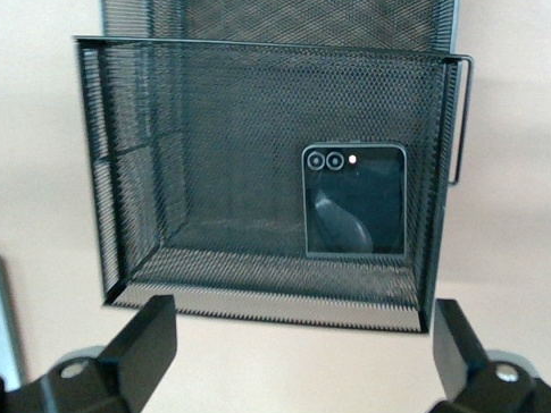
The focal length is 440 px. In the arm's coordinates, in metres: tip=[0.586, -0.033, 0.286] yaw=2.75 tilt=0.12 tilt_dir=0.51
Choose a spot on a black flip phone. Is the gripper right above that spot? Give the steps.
Black flip phone: pixel (353, 200)
Where the gripper would land: (336, 191)
Gap right in the image: about 0.012 m
Gap up in the image: about -0.006 m
Image right, in the arm's axes = (cos(yaw), sin(yaw)) = (cos(2.75), sin(2.75)) = (-0.924, 0.382)
Image up, in the arm's axes = (-sin(yaw), cos(yaw)) = (-0.382, -0.924)
Move = gap right * image right + gap up * image up = 0.012 * (-0.924, 0.382) + (-0.006) * (-0.382, -0.924) = (-0.009, 0.010) m
Target = tip + move = (0.586, -0.033) + (-0.009, 0.010) = (0.577, -0.023) m
Distance to move = sqrt((-0.009)^2 + 0.010^2) = 0.013 m
Lined up (within 0.02 m)? 0.013 < 0.02, so yes
